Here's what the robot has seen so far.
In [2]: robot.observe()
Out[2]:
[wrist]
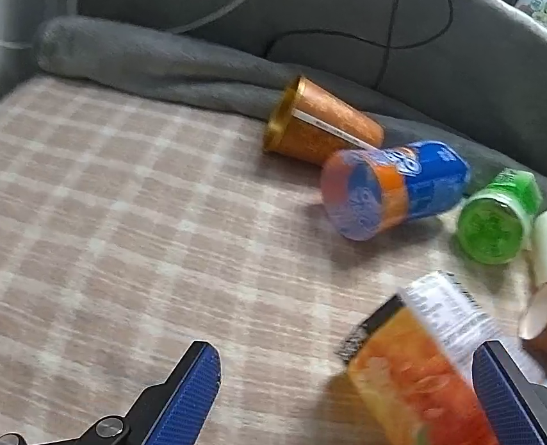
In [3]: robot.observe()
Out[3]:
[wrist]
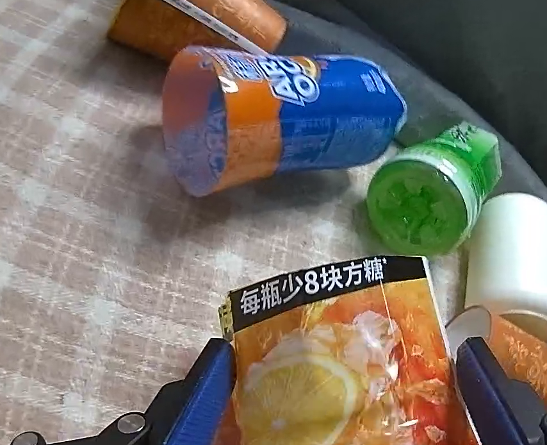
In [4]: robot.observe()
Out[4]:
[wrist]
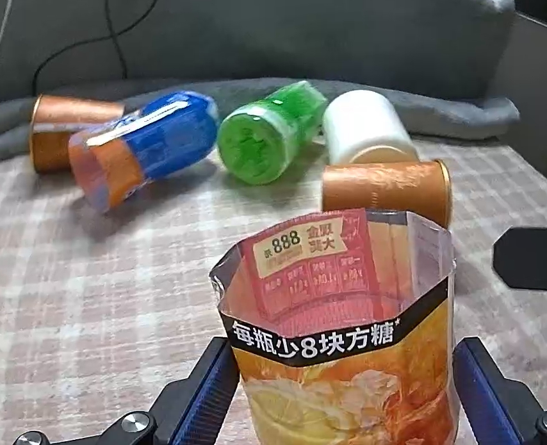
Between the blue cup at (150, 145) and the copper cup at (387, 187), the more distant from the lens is the blue cup.
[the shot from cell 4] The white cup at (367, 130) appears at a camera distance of eleven inches.
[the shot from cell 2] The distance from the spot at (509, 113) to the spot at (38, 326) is eighteen inches.
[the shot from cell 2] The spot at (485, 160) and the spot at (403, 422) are twelve inches apart.
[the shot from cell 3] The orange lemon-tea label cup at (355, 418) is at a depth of four inches.
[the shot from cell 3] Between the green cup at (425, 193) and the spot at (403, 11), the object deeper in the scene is the spot at (403, 11).
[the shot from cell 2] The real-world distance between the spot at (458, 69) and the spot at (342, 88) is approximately five inches.
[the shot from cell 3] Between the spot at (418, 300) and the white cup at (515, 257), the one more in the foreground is the spot at (418, 300).
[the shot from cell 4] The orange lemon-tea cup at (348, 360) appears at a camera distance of four inches.
